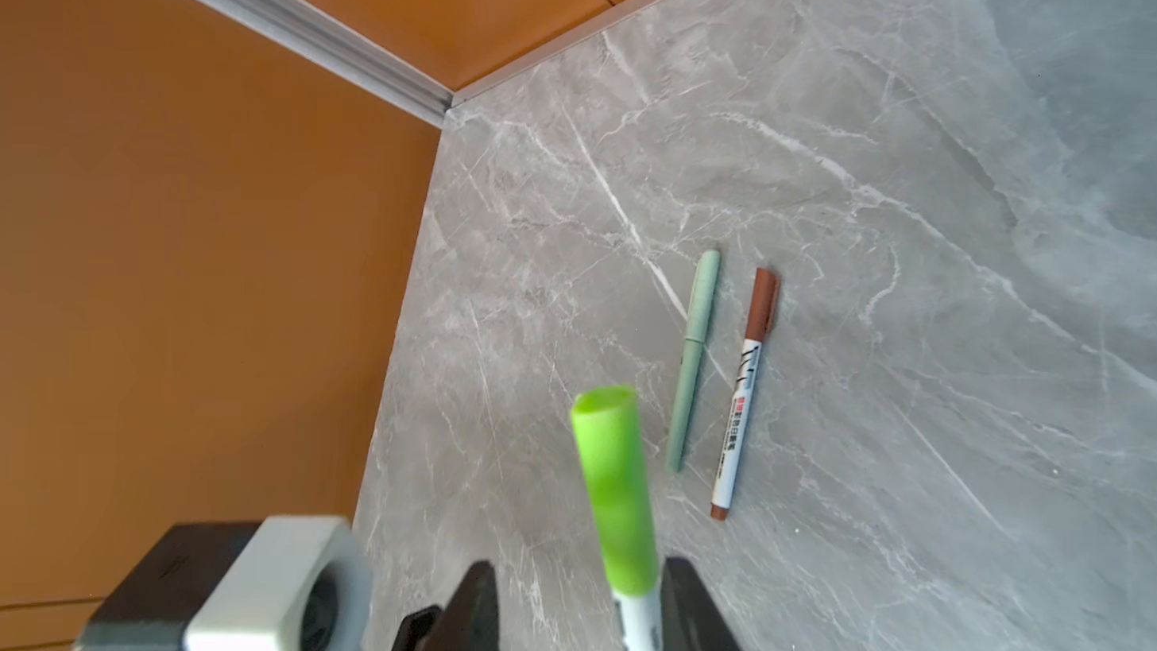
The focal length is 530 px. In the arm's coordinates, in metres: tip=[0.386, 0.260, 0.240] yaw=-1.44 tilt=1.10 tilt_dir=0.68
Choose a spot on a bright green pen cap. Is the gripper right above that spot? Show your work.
Bright green pen cap: at (605, 416)
Going straight down, the gripper lands at: (628, 583)
Error right in the picture: about 0.012 m (as if seen from straight overhead; perspective puts the point's pixel left of the landing spot)
Error up in the picture: about 0.026 m
Picture right, in the arm's axes = (cos(yaw), sin(yaw)) = (cos(-1.44), sin(-1.44)) = (0.130, -0.991)
Picture up, in the arm's axes = (-sin(yaw), cos(yaw)) = (0.991, 0.130)
Move = error right * picture right + error up * picture up = 0.012 * (0.130, -0.991) + 0.026 * (0.991, 0.130) = (0.027, -0.009) m
New position = tip + move = (0.386, 0.260) + (0.027, -0.009) = (0.413, 0.251) m
Distance to move = sqrt(0.027^2 + (-0.009)^2) = 0.028 m
Lined up (within 0.02 m)? 0.028 >= 0.02, so no
